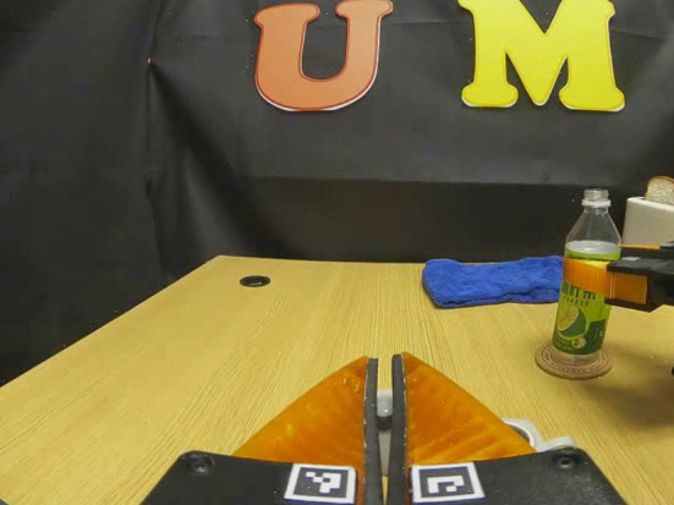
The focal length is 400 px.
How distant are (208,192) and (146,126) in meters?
0.236

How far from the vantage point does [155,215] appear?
836 mm

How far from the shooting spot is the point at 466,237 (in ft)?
2.294

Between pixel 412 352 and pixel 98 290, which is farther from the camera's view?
pixel 98 290

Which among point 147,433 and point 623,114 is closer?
point 147,433

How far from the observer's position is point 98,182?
2.297 feet

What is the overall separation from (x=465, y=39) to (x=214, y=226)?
0.702m

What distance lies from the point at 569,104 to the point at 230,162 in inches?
27.75

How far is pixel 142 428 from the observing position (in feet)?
0.849

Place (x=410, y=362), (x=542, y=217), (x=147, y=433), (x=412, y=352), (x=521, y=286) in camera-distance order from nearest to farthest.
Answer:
1. (x=410, y=362)
2. (x=147, y=433)
3. (x=412, y=352)
4. (x=521, y=286)
5. (x=542, y=217)

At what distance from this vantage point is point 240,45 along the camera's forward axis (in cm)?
73.8

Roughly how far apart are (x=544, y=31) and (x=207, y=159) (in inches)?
30.83

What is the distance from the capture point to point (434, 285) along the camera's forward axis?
563 millimetres

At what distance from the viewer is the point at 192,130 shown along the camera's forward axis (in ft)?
2.596

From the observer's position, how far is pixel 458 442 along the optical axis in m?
0.093

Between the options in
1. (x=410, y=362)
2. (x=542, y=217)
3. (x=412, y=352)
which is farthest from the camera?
(x=542, y=217)

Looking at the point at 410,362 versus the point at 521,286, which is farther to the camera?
the point at 521,286

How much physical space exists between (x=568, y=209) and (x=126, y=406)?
75.2cm

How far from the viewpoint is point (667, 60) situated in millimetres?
472

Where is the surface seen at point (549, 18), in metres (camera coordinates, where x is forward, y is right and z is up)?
(0.542, 0.414, 0.512)

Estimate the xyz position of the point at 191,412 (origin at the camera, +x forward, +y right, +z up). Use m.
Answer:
(0.293, -0.127, -0.160)

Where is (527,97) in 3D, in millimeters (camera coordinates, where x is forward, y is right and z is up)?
(604, 355, 323)

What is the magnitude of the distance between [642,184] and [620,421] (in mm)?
582
